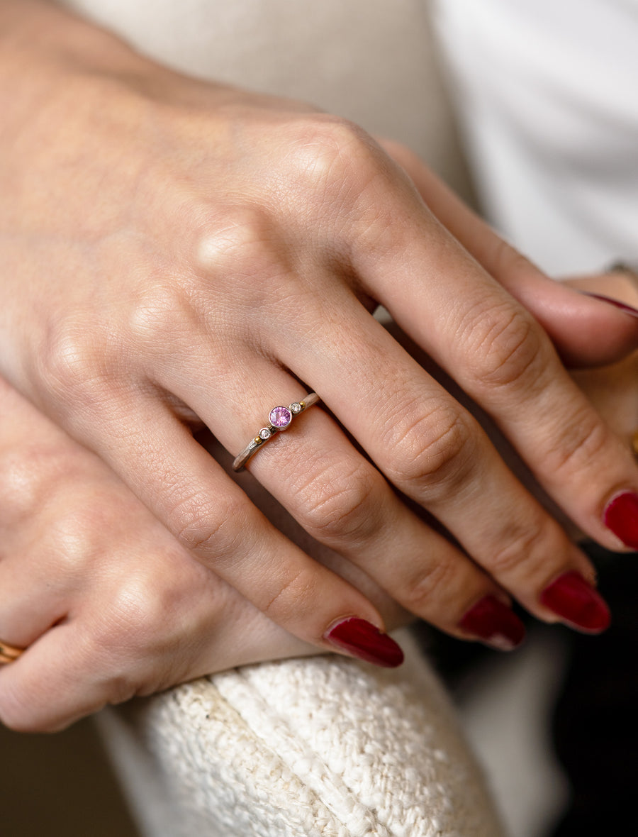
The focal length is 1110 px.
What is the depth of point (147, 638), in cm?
18.8
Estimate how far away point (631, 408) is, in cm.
22.1
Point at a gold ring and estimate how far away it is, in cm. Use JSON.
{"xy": [274, 427], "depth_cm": 18.6}
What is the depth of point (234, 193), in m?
0.194
